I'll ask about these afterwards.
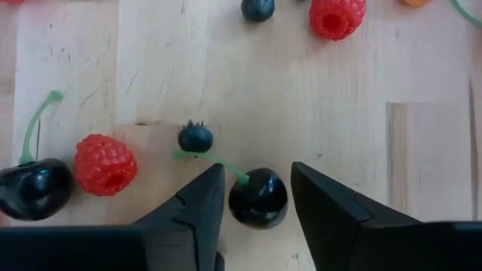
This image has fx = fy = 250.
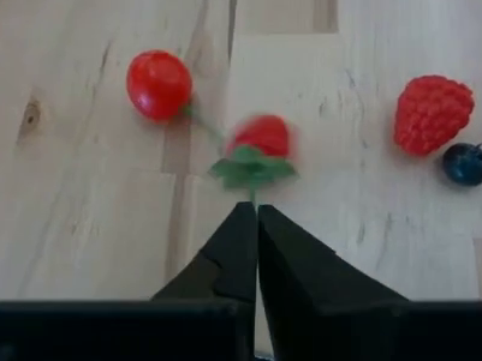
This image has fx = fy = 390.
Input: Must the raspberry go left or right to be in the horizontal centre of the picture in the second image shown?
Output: left
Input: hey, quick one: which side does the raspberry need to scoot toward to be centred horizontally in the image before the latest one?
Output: right
